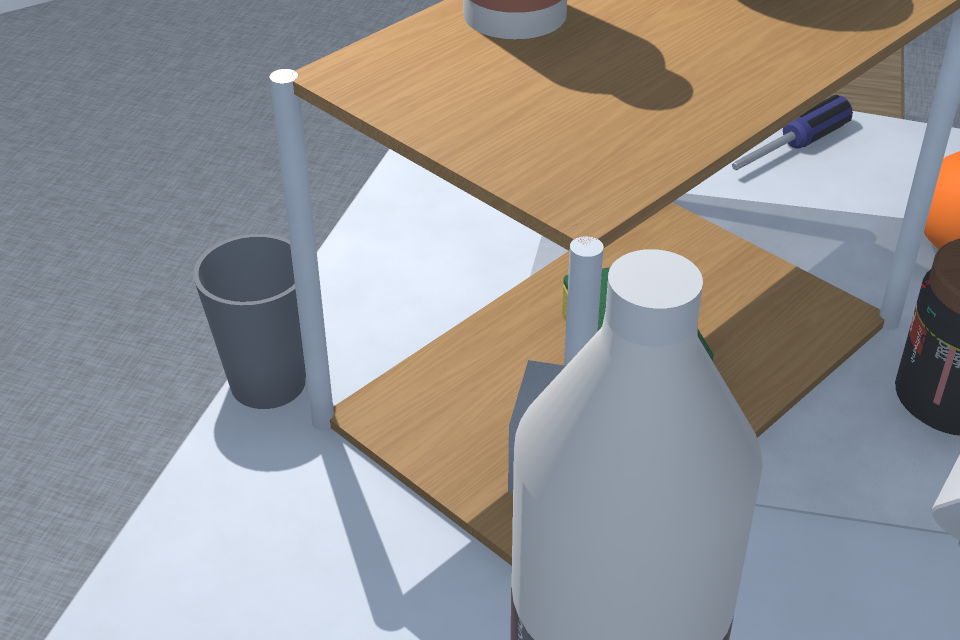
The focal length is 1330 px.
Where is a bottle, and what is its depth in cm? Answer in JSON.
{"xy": [634, 476], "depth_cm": 43.7}
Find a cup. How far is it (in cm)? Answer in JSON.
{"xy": [254, 327], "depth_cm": 76.8}
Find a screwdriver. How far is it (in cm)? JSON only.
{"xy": [806, 128], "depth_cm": 102.2}
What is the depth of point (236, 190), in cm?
260.8
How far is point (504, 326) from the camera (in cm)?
86.6
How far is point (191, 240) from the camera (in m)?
2.486
